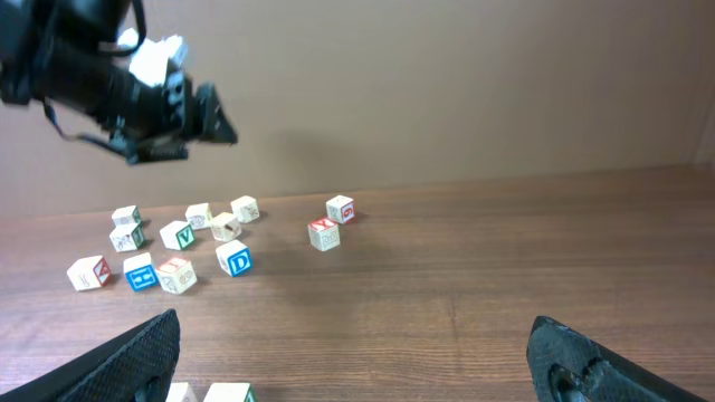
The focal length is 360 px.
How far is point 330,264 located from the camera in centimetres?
44.2

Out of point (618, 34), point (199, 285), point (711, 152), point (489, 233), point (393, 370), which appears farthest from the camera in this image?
point (711, 152)

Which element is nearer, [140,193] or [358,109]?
[358,109]

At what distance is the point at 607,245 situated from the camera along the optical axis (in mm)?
414

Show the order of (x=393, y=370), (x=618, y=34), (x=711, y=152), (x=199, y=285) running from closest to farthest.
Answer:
1. (x=393, y=370)
2. (x=199, y=285)
3. (x=618, y=34)
4. (x=711, y=152)

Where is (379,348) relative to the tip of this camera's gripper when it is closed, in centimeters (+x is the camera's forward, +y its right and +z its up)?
(22.3, 2.2, -9.6)

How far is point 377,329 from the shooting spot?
0.338 m

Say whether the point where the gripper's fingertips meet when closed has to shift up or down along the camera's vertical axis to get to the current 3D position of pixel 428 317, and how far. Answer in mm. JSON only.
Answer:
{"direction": "down", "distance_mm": 77}

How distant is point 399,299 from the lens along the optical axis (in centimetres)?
37.1

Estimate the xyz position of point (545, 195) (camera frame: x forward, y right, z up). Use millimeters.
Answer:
(541, 287, 6)

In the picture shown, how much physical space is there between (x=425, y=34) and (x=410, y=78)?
2.56 inches

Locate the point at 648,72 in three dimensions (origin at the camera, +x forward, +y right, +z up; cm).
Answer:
(53.3, 43.8, 19.0)

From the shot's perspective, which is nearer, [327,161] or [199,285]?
[199,285]

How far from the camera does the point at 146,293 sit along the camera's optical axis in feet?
1.410

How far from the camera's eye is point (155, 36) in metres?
0.543

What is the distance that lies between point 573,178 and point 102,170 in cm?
81.0

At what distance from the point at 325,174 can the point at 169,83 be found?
31.9 cm

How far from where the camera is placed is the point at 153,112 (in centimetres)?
33.6

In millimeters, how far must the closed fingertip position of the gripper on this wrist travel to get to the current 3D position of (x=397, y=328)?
260

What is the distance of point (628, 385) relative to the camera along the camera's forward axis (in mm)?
62

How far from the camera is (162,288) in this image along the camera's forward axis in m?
0.435

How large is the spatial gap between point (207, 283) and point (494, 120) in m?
0.481

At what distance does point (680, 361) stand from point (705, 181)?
39.4cm

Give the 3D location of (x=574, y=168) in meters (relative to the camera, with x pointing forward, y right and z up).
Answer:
(0.604, 0.370, 0.053)

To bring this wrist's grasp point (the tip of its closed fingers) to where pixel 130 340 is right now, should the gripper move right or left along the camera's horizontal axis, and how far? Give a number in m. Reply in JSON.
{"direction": "left", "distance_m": 0.047}

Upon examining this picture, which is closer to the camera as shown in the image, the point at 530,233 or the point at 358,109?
the point at 530,233

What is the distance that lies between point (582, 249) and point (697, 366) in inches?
6.22
